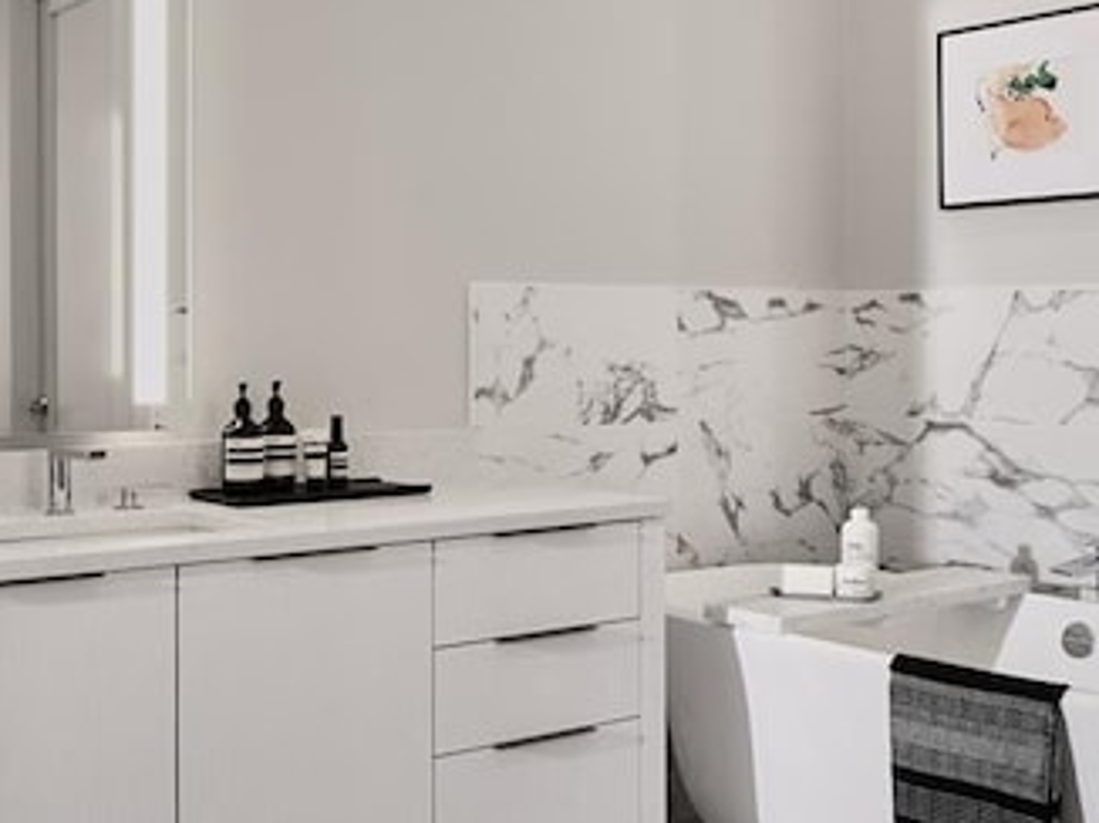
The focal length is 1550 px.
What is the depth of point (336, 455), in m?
2.988
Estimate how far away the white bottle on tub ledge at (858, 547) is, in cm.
345.9
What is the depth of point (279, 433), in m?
2.904
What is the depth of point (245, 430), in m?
2.857
